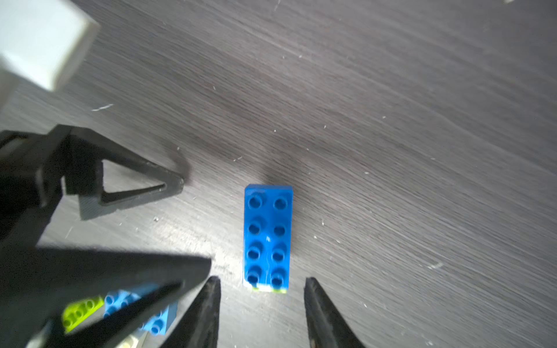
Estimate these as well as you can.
Query: Sweeping the lime green brick at [74, 314] closer to the blue brick at [267, 199]: fingers go on which side of the lime green brick at [74, 314], right or left, in the camera view?
A: left
B: right
Result: A
Query: Which way should I push the lime green brick at [74, 314] to get it farther from the blue brick at [267, 199]: right or left, from the camera's view?
A: right
B: left
Result: B
Query: If the screen darkens row by row starting at the bottom, which of the blue brick at [267, 199] or the lime green brick at [74, 314] goes dark first?
A: the blue brick
B: the lime green brick
Result: B
Query: In a camera coordinate system whose z axis points into the scene, would the blue brick at [267, 199] sit at a higher z than the lime green brick at [74, 314]?
A: yes
B: no
Result: B
